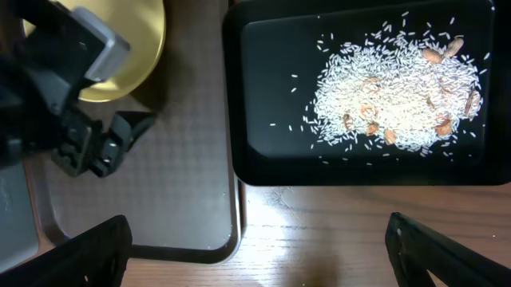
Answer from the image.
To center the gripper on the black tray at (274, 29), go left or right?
right

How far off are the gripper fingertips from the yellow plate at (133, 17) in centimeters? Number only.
31.6

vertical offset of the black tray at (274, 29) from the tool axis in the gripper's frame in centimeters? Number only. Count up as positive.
+6.7

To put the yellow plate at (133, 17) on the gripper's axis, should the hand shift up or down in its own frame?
up

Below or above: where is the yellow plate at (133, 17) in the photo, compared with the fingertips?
above

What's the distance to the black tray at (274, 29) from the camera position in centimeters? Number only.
28.2

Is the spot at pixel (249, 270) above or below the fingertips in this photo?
below

